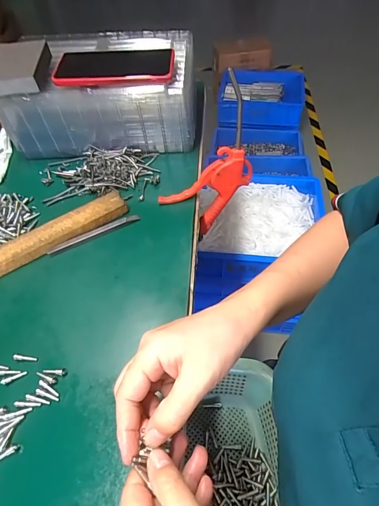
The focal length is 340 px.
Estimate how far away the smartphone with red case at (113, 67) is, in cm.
46.3
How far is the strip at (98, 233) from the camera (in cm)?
43.5
